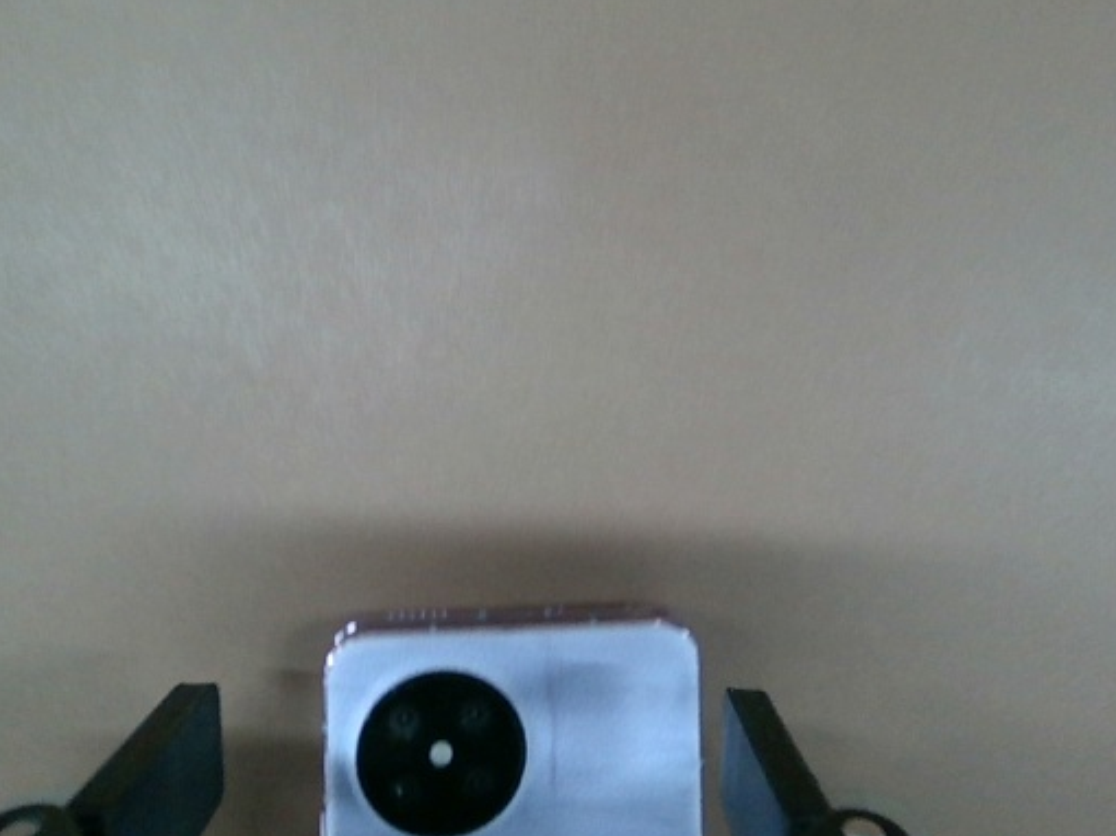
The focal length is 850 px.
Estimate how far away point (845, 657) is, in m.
0.184
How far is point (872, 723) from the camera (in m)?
0.184
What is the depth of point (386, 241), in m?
0.177
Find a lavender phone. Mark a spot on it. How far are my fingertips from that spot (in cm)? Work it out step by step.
Where the fingertips would meet: at (474, 706), depth ≈ 16.4 cm
Lavender phone: at (517, 758), depth ≈ 14.0 cm
Ahead = object depth - fingertip depth = 14.0 - 16.4 = -2.4 cm
Right of the fingertips ≈ 0.9 cm
Down from the fingertips ≈ 0.0 cm
Distance = √(ahead² + right² + down²) = √((-2.4)² + 0.9² + 0.0²) = 2.6 cm
